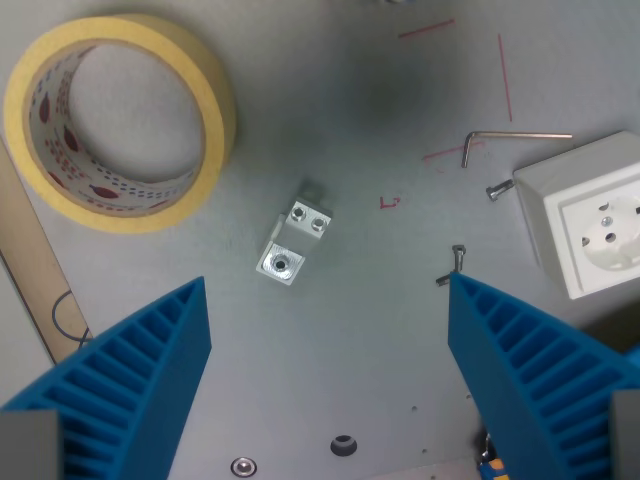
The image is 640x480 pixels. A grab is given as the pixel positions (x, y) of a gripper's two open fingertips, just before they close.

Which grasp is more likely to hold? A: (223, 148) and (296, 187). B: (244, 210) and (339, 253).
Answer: B

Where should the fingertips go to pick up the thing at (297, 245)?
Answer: [[258, 213], [327, 247]]

